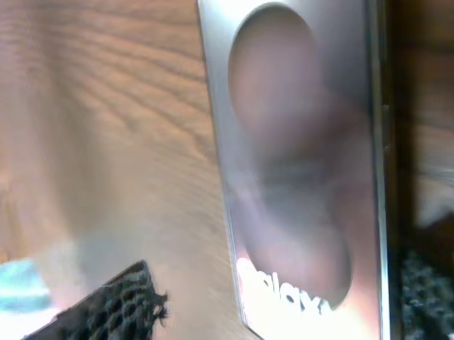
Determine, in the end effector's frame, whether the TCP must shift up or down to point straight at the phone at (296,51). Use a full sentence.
To aim directly at the phone at (296,51), the end effector must shift, in its own frame, up.
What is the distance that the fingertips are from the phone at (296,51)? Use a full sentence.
The gap between the jaw tips and the phone at (296,51) is about 6.9 centimetres.
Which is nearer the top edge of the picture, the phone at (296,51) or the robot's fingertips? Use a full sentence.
The phone at (296,51) is closer to the top edge than the robot's fingertips.
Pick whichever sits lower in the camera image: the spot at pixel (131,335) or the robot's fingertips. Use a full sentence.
In the camera image, the spot at pixel (131,335) appears lower than the robot's fingertips.
